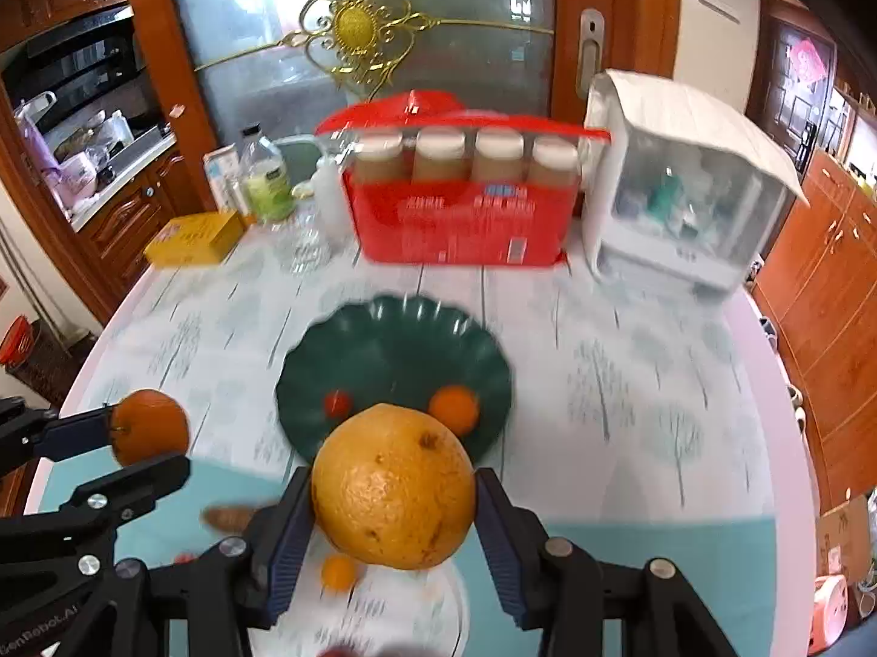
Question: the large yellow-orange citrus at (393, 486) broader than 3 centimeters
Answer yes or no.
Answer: Yes

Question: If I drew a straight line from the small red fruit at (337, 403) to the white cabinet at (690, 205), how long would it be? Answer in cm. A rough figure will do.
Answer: About 49 centimeters

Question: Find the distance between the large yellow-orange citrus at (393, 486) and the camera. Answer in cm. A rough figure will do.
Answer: About 10 centimeters

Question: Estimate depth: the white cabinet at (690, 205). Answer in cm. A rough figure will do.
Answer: About 31 centimeters

